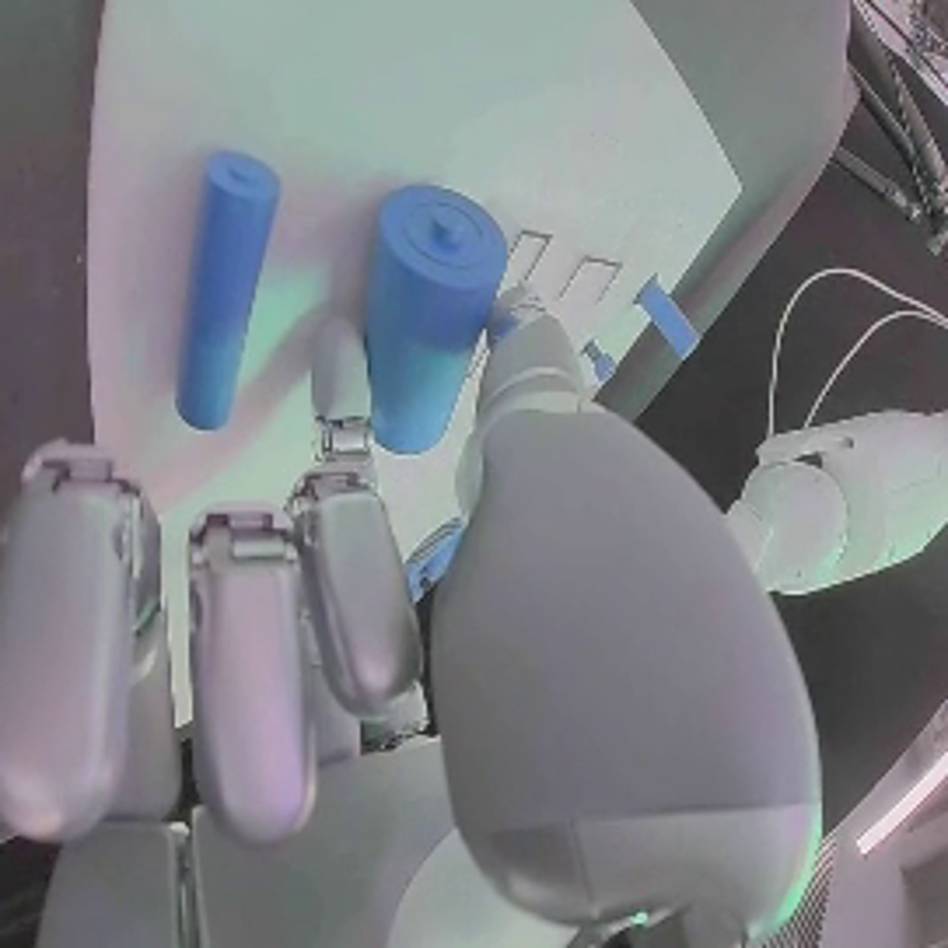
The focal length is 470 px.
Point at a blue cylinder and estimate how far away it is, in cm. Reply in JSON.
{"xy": [239, 197], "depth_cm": 6.9}
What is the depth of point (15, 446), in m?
0.08
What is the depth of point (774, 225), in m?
0.49
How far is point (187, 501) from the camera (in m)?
0.14
